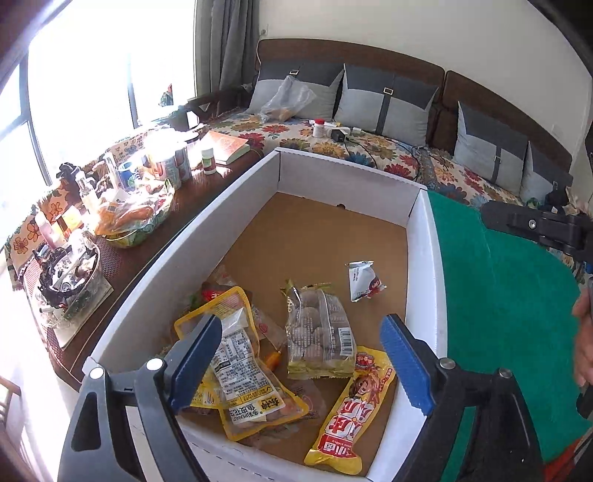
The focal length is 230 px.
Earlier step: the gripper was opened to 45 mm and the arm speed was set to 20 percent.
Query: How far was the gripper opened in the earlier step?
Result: The gripper was opened to 45 mm.
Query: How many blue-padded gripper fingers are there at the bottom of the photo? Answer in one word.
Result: Two
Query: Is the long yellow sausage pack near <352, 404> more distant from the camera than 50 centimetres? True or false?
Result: false
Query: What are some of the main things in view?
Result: Open box, snack packets, sofa, cushions, cluttered wooden table, curtain
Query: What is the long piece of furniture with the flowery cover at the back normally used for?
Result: Sitting on
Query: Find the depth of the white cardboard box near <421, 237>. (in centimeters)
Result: 32.3 centimetres
